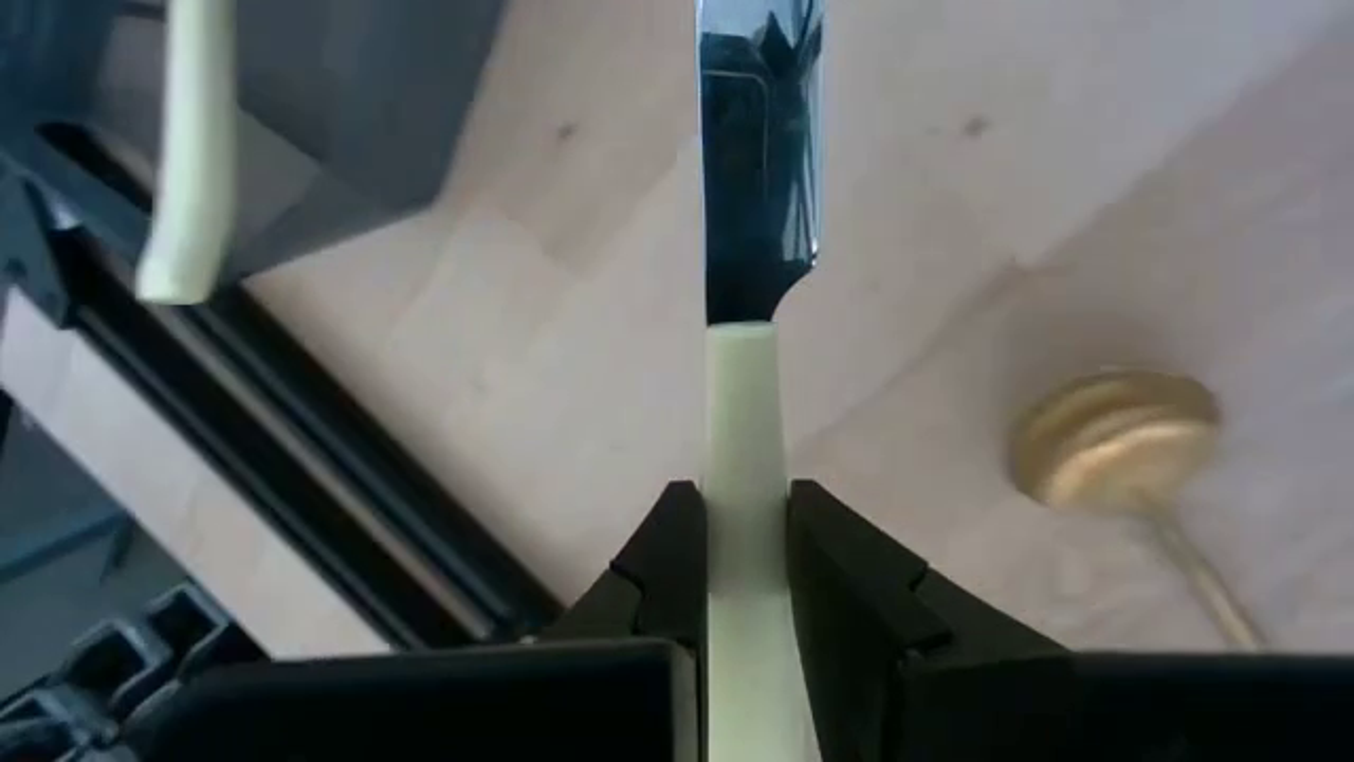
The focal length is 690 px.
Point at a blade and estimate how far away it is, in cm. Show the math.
Location: (758, 34)
Opposite edges: (703, 161), (817, 161)
Size in pixels = 817 - 703 = 114 px
Real size: about 1.5 cm
Distance from the camera = focal length * real size / size in pixels = 690 * 1.5 / 114 = 9.1 cm
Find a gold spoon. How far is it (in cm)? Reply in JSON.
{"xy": [1115, 437], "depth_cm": 17.6}
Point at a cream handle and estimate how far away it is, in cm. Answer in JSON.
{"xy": [195, 193], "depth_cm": 16.5}
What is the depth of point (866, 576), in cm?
7.3
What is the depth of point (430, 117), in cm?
22.4
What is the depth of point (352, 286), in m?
0.266
